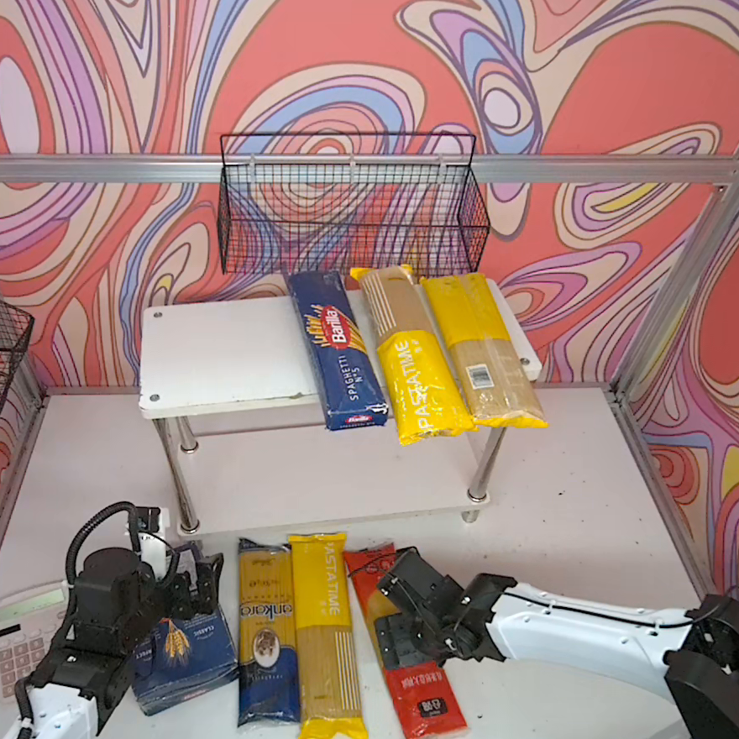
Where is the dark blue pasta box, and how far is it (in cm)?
(176, 660), 81.8 cm
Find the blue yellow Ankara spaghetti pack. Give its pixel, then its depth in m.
(269, 657), 0.868 m
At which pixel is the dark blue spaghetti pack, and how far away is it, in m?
(351, 385), 0.699 m
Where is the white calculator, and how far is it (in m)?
(23, 625), 0.889 m
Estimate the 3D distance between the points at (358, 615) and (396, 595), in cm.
23.4
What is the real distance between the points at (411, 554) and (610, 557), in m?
0.475
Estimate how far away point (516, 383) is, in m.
0.723
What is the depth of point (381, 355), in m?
0.776
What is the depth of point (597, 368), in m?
1.271
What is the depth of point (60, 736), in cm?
53.2
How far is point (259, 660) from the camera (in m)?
0.861
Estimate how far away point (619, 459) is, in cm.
114.1
